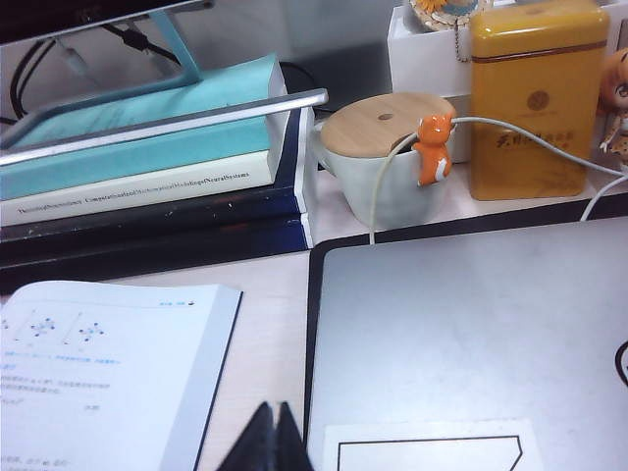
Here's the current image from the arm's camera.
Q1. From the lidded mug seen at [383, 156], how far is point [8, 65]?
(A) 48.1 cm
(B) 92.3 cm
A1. A

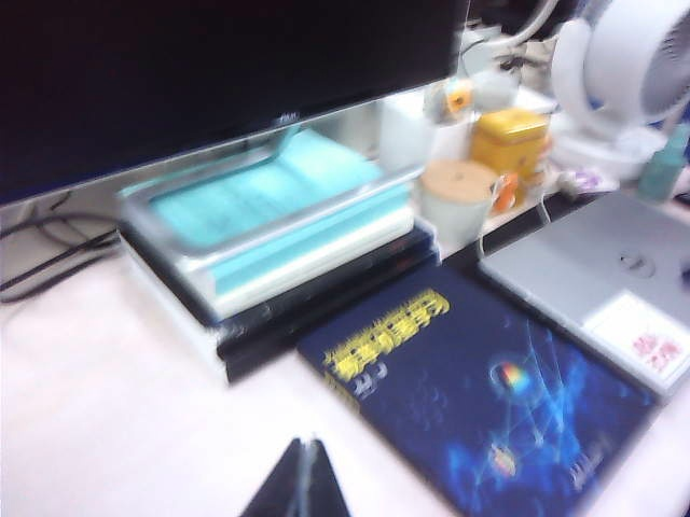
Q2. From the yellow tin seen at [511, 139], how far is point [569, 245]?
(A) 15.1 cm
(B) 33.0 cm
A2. A

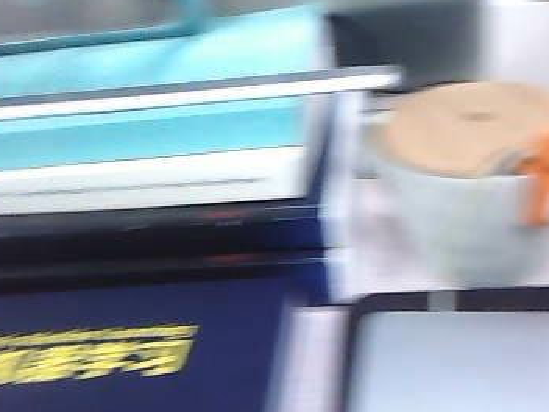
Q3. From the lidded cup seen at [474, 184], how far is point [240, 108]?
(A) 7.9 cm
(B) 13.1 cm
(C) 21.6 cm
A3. B

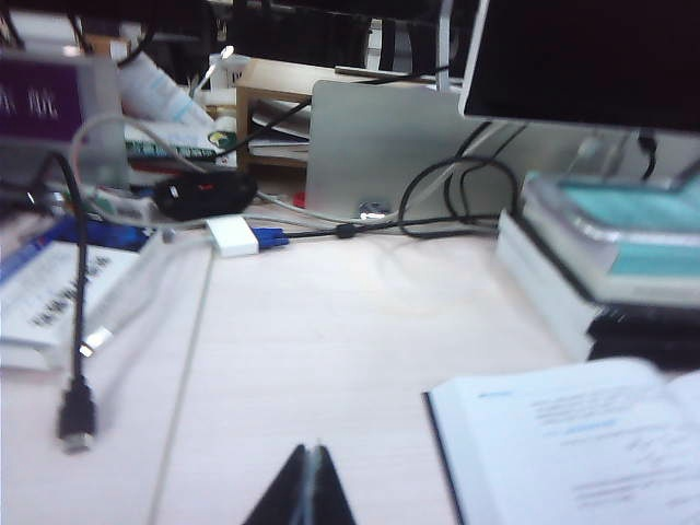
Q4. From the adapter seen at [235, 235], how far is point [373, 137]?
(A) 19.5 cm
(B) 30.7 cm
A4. A

